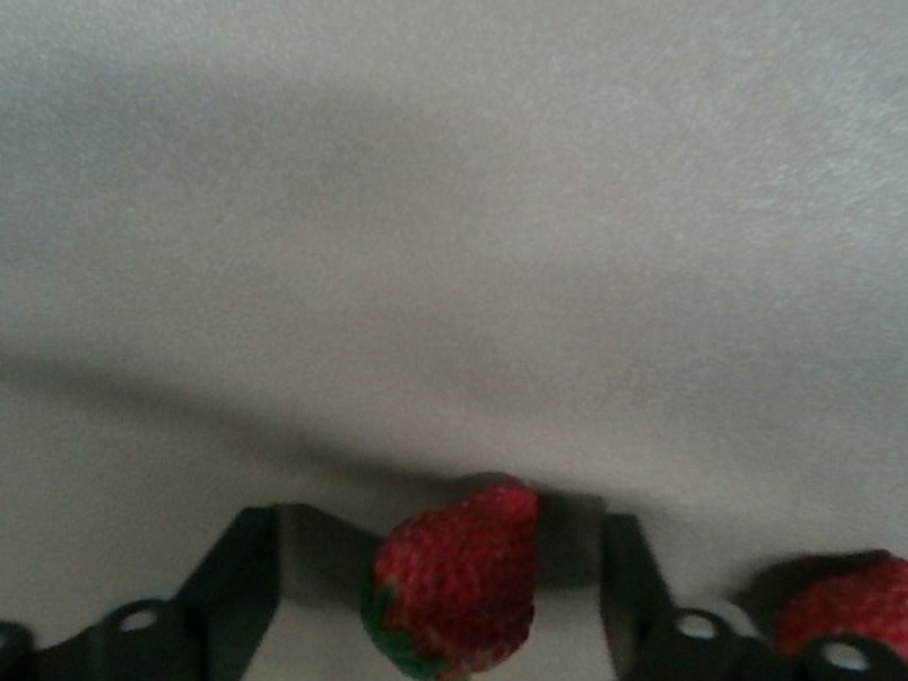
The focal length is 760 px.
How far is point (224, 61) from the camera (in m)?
0.14
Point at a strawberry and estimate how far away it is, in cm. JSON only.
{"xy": [448, 609], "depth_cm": 12.9}
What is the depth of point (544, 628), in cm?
15.9
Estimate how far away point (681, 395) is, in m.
0.15
